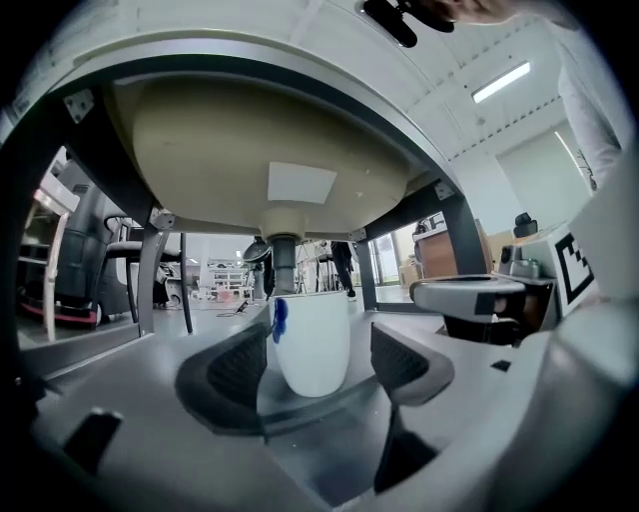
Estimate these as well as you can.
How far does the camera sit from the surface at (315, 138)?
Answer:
14.8 cm.
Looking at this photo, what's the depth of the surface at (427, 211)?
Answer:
32.5 cm.
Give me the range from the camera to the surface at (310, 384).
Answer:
10.9 cm.
